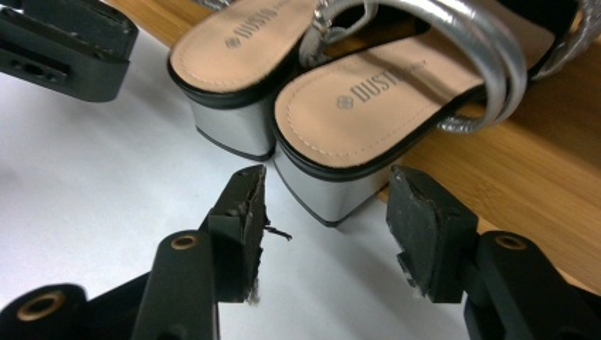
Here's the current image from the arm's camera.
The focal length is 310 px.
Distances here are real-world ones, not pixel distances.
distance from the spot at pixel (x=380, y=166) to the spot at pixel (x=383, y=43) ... 6.8 centimeters
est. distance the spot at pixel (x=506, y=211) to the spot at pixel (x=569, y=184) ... 3.7 centimeters
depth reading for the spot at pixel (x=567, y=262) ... 14.1 centimeters
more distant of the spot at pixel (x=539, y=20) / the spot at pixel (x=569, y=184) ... The spot at pixel (x=539, y=20)
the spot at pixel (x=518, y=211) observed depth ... 15.3 centimeters
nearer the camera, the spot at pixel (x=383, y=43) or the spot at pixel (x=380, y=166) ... The spot at pixel (x=380, y=166)
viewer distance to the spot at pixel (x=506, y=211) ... 15.3 centimeters
